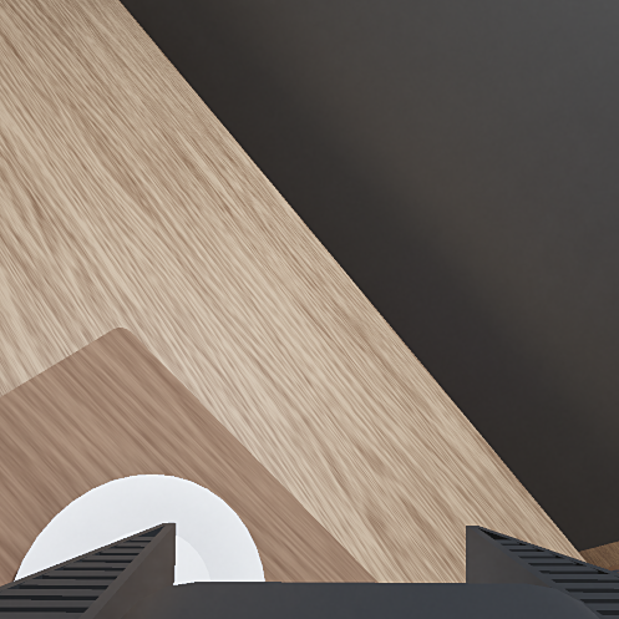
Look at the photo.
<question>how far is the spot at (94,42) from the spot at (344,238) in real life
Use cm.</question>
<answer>43.8 cm.</answer>
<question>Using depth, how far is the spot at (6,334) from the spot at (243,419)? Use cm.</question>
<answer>21.0 cm.</answer>
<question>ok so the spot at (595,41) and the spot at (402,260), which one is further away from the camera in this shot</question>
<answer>The spot at (402,260).</answer>
